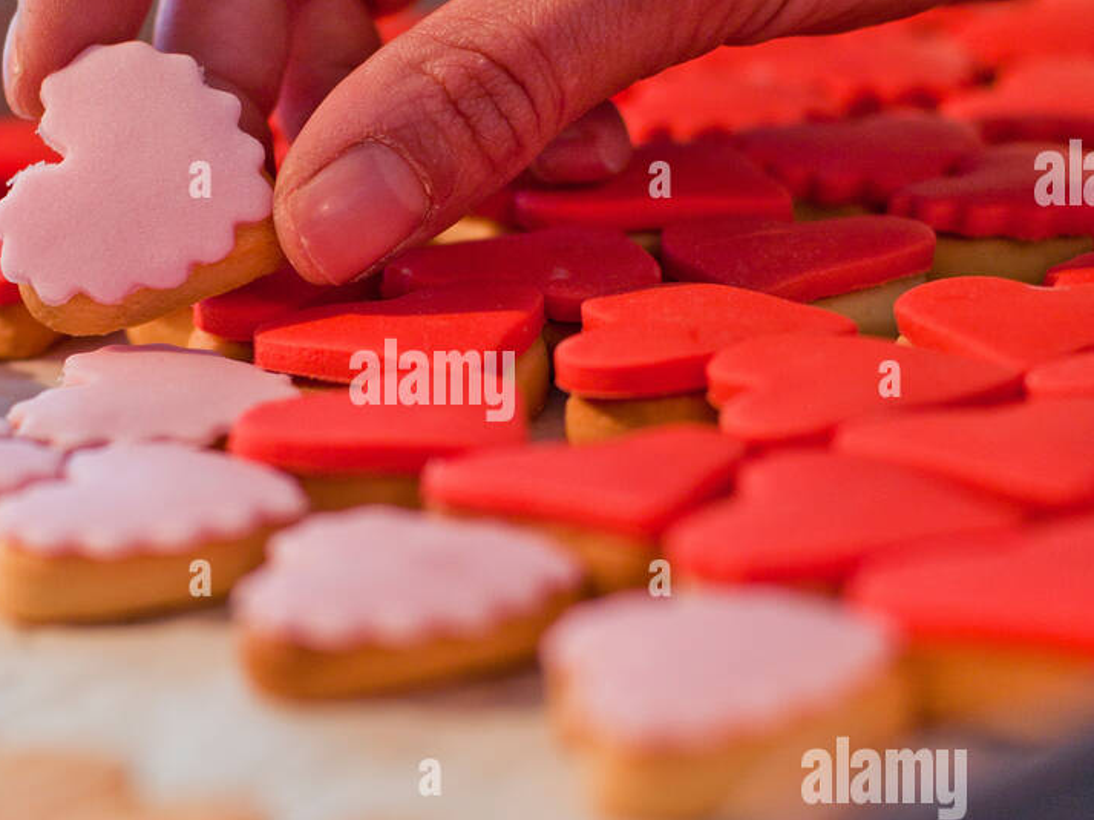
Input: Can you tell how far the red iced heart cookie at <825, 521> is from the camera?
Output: I'd say 40.4cm.
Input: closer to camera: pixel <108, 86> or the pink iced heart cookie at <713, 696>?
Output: The pink iced heart cookie at <713, 696> sits closer.
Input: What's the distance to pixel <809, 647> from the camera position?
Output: 37.3cm from the camera.
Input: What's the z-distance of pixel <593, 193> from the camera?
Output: I'd say 58.0cm.
